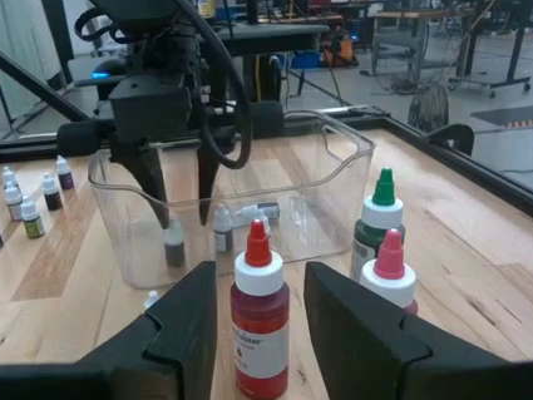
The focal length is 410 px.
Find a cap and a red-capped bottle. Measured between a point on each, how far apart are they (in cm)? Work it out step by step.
Cap: at (389, 266), depth ≈ 21.5 cm
Red-capped bottle: at (261, 291), depth ≈ 22.0 cm
Gap across the image ≈ 6.9 cm
Depth gap = 22.0 - 21.5 = 0.5 cm
Total distance = sqrt(gap across the image^2 + depth gap^2) = sqrt(6.9^2 + 0.5^2) = 6.9 cm
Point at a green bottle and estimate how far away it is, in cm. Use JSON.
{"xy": [384, 206], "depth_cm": 28.2}
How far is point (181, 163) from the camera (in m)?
0.442
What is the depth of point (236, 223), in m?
0.336
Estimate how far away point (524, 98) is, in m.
3.252
